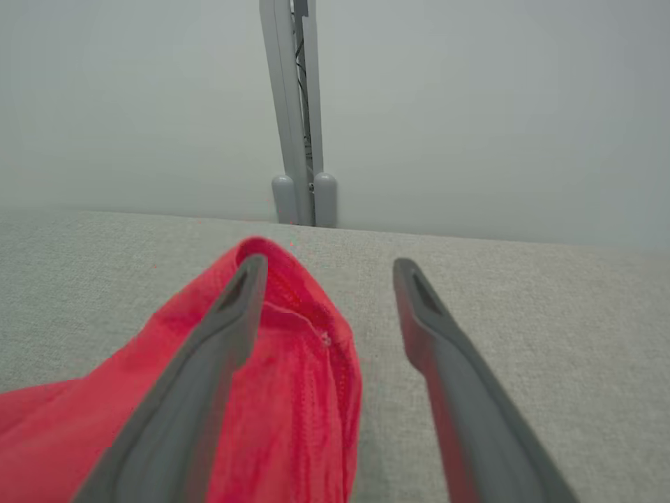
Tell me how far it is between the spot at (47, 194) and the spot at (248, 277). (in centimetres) 85.7
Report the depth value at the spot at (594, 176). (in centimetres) 47.5
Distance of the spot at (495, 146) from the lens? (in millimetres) 474
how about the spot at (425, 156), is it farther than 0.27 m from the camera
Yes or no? yes
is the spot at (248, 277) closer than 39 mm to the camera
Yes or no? no
